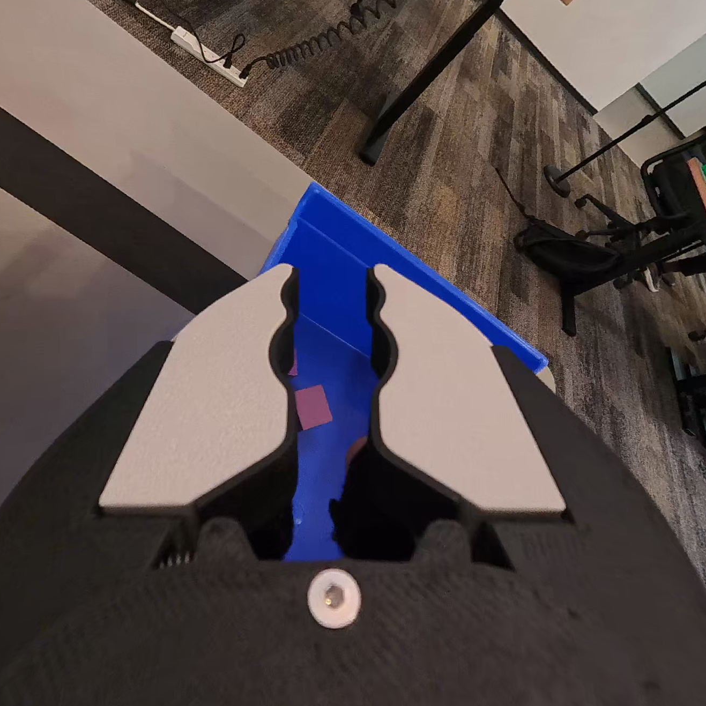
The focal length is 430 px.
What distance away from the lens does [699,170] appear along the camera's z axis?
1878mm

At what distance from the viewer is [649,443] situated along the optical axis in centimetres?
223.6

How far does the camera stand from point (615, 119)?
3977 mm

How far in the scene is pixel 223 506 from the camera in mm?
68

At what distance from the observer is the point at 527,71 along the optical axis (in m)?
3.338

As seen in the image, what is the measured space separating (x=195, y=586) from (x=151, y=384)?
0.041m

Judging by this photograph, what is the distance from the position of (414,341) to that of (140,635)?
67mm

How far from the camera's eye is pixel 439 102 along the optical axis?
7.320 feet

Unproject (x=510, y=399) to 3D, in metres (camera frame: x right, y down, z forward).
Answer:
(0.029, 0.008, 0.084)

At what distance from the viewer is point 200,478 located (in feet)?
0.225

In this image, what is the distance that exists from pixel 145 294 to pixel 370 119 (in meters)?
1.822

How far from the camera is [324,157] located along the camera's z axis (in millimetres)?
1522

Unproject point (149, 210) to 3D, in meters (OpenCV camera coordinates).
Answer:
(-0.143, -0.101, 0.285)

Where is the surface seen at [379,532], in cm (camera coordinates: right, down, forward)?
(1.5, 10.9, 29.2)

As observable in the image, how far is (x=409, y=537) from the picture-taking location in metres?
0.287
